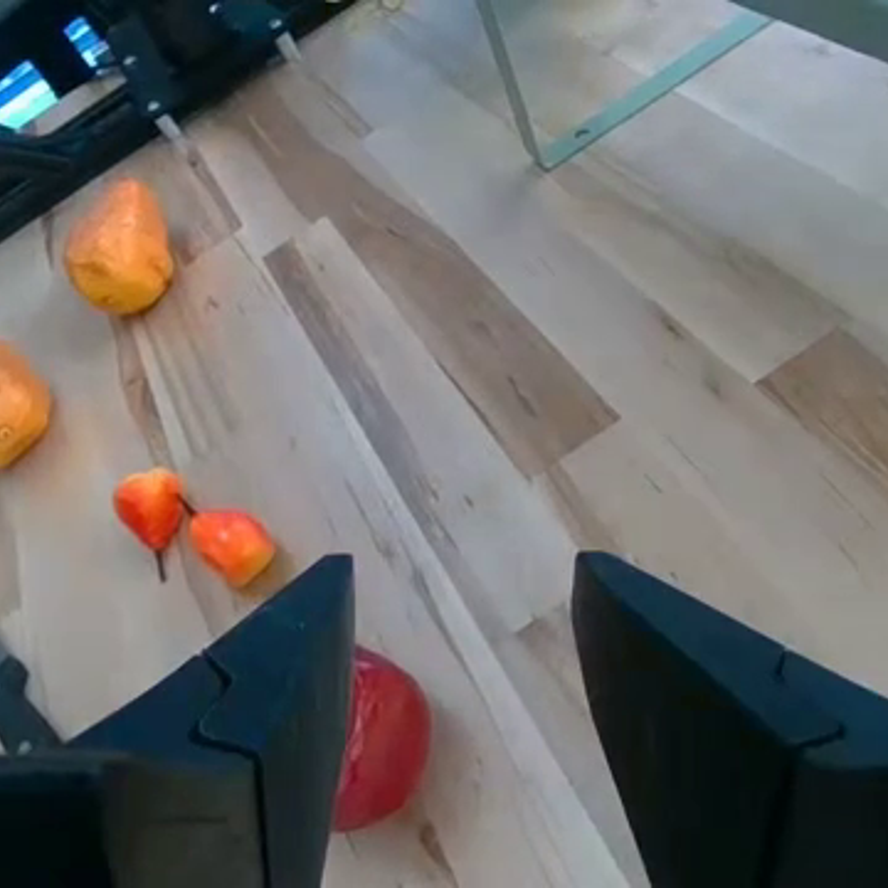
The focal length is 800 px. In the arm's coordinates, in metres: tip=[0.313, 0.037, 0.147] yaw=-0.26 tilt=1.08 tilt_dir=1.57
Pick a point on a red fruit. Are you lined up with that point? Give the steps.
Red fruit: at (393, 726)
Where the gripper would land if it went straight down: (687, 826)
Offset right in the image ~ -0.071 m
Offset up in the image ~ 0.025 m
Image right, in the arm's axes = (cos(yaw), sin(yaw)) = (cos(-0.26), sin(-0.26)) = (0.966, -0.257)
Image up, in the arm's axes = (-sin(yaw), cos(yaw)) = (0.257, 0.966)
Move = offset right * image right + offset up * image up = -0.071 * (0.966, -0.257) + 0.025 * (0.257, 0.966) = (-0.062, 0.042) m
New position = tip + move = (0.313, 0.037) + (-0.062, 0.042) = (0.251, 0.079) m
Distance to move = sqrt((-0.062)**2 + 0.042**2) = 0.075 m
Lined up (within 0.02 m)? 0.075 >= 0.02, so no
